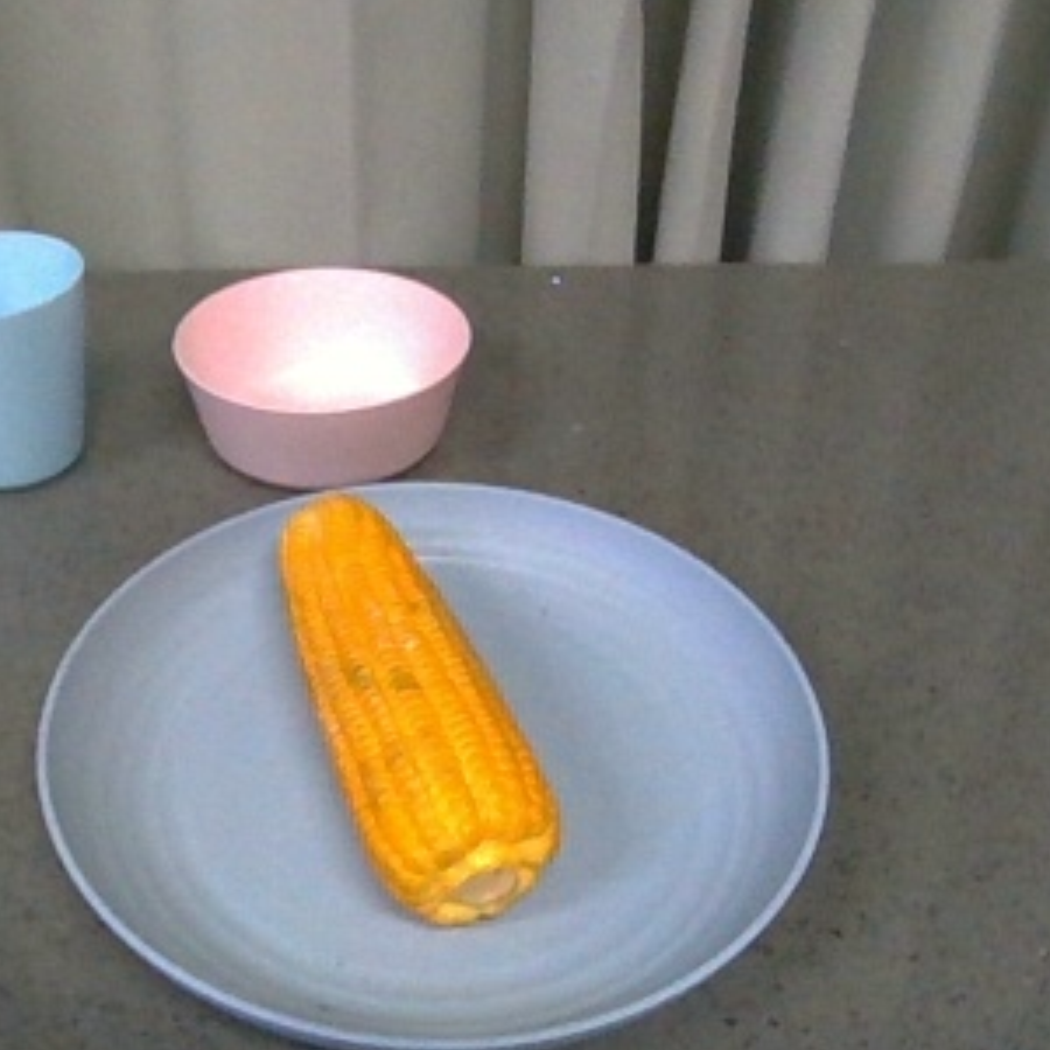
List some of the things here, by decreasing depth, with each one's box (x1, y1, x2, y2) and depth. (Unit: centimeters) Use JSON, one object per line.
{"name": "pink bowl", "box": [172, 270, 472, 490], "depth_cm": 61.2}
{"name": "yellow corn cob", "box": [280, 494, 560, 924], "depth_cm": 35.2}

